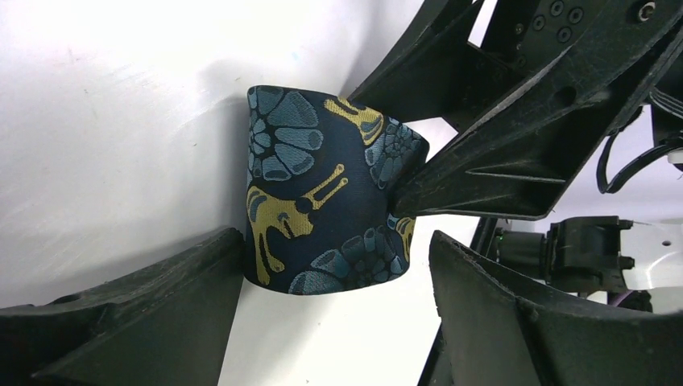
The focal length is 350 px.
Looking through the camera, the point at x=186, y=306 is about 0.10 m away.
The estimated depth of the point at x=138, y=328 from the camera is 0.07 m.
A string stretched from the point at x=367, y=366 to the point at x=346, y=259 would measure 0.14 m.
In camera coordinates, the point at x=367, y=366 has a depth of 0.24 m.
